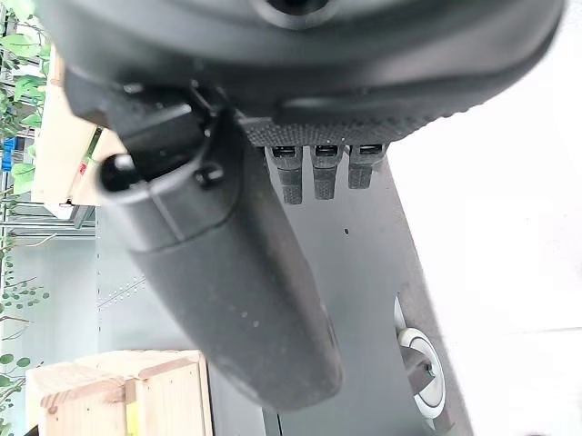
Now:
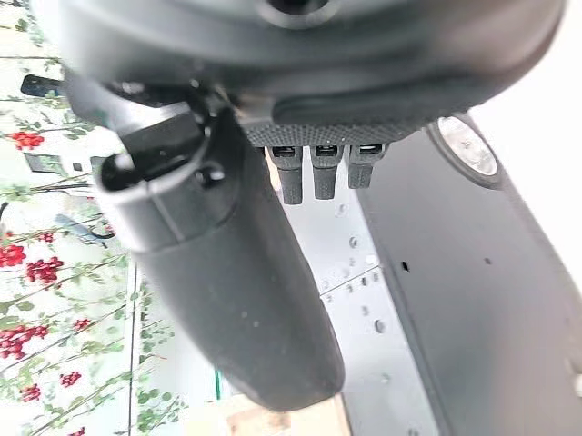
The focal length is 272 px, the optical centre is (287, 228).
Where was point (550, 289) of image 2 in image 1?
[395, 264]
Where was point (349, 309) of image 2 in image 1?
hidden
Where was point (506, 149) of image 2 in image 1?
hidden
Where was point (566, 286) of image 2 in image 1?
[408, 263]
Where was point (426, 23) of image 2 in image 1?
on the gripper
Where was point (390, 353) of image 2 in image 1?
hidden
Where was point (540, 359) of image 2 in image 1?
[372, 319]
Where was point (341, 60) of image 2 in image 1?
on the gripper
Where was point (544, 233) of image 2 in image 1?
[400, 219]
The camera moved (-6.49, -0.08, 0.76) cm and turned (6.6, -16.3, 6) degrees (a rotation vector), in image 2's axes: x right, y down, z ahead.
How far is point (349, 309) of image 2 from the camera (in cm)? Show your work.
In image 1: hidden, so can't triangulate
Depth: about 32.4 cm
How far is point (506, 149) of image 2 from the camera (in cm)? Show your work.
In image 1: hidden, so can't triangulate
Depth: about 53.2 cm
